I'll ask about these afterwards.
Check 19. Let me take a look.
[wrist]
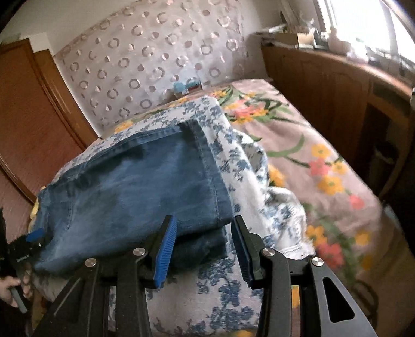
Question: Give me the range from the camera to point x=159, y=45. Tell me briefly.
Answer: Looks like 1510 mm.

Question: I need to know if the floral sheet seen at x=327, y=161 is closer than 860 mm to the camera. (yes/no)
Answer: Yes

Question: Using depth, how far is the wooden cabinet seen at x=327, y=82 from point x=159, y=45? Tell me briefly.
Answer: Around 1751 mm.

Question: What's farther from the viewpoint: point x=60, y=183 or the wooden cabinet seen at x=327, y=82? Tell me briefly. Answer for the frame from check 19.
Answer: Farther: the wooden cabinet seen at x=327, y=82

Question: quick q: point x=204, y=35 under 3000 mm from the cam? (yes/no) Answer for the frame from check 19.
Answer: Yes

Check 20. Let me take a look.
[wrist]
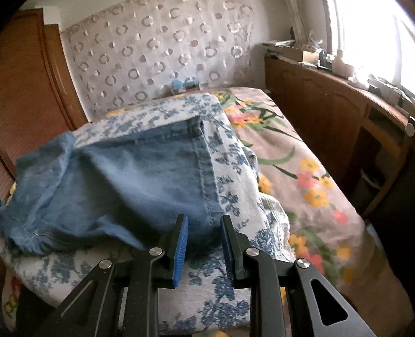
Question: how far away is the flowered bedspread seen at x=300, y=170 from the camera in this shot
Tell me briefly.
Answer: Maybe 573 mm.

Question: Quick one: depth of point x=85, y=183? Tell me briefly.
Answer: Maybe 230 mm.

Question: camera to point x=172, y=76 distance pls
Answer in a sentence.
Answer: It's about 1821 mm away.

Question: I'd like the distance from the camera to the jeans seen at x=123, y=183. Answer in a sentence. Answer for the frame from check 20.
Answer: That's 209 mm.

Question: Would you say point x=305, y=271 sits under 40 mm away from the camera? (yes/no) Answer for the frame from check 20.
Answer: No

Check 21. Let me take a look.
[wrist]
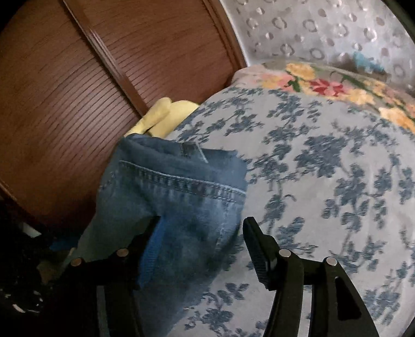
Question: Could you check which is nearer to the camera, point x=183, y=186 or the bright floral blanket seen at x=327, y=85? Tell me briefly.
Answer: Looks like point x=183, y=186.

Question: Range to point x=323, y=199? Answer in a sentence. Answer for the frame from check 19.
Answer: That's 371 mm.

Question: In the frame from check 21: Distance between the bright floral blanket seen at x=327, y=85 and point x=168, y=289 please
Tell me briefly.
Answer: Somewhere around 1019 mm.

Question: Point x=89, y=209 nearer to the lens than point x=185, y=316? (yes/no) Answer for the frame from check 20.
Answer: No

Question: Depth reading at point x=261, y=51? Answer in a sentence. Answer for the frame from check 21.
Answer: It's roughly 1521 mm from the lens.

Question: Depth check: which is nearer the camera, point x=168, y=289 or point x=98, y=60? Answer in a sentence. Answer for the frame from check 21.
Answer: It looks like point x=168, y=289 is nearer.

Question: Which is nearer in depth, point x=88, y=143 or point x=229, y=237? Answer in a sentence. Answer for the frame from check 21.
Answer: Point x=229, y=237 is in front.

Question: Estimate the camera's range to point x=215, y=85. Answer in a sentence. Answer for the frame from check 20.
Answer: The depth is 1930 mm.

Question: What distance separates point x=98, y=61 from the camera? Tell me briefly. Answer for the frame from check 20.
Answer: Roughly 1453 mm from the viewpoint.

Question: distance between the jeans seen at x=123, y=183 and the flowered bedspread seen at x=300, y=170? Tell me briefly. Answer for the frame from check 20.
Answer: Around 596 mm, point to point.

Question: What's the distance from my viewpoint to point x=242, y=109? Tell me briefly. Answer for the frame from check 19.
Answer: Somewhere near 871 mm.

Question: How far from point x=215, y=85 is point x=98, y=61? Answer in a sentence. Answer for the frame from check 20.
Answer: They're about 1579 mm apart.

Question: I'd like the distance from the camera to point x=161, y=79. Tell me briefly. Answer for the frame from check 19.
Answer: Around 1796 mm.

